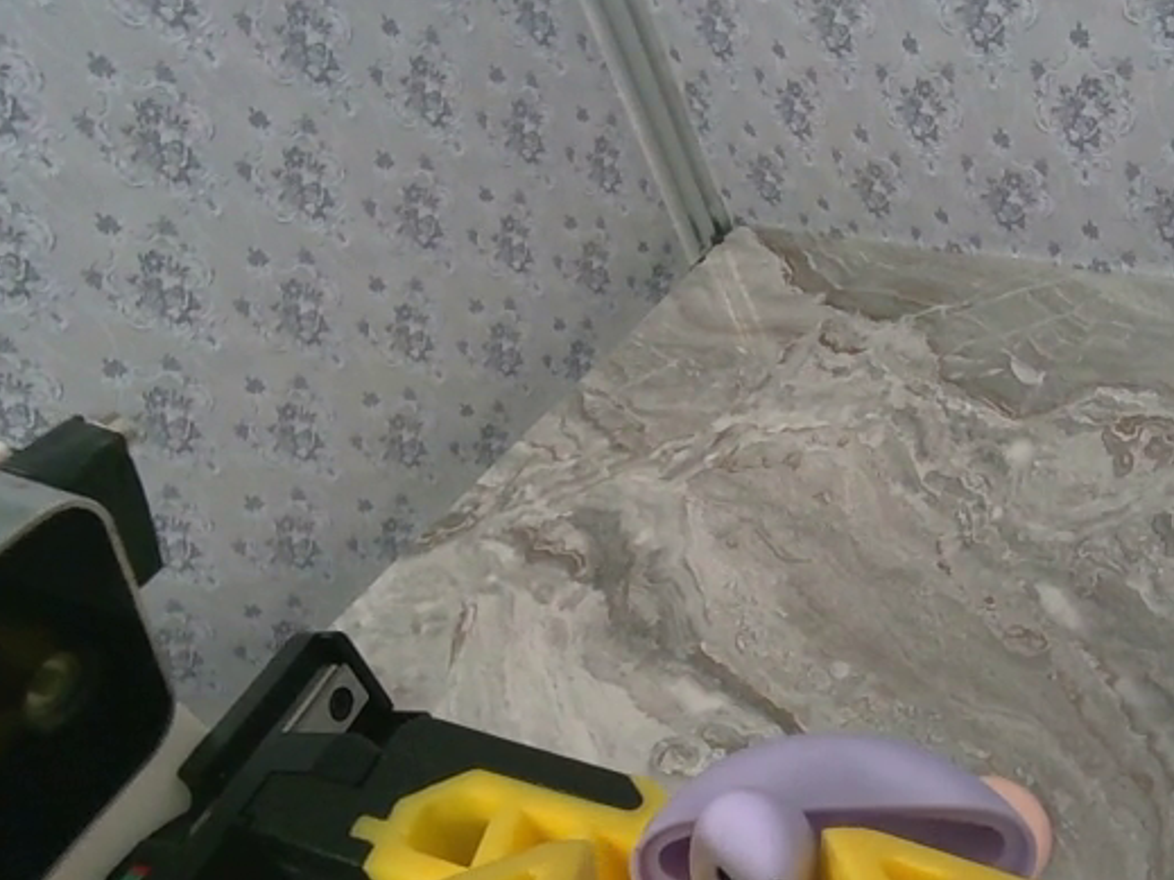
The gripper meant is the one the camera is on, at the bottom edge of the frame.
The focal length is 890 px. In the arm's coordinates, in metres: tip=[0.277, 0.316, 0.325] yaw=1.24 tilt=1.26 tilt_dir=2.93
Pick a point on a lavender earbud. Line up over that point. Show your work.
Lavender earbud: pixel (752, 876)
Where the gripper would land: (707, 876)
Gap right in the image ~ 0.008 m
Gap up in the image ~ -0.004 m
Image right, in the arm's axes = (cos(yaw), sin(yaw)) = (cos(1.24), sin(1.24)) = (0.325, 0.946)
Image up, in the arm's axes = (-sin(yaw), cos(yaw)) = (-0.946, 0.325)
Move = gap right * image right + gap up * image up = 0.008 * (0.325, 0.946) + (-0.004) * (-0.946, 0.325) = (0.006, 0.006) m
Target = tip + move = (0.277, 0.316) + (0.006, 0.006) = (0.283, 0.322) m
Length of the move = sqrt(0.006**2 + 0.006**2) = 0.008 m
Already lined up (within 0.02 m)? 0.008 < 0.02, so yes
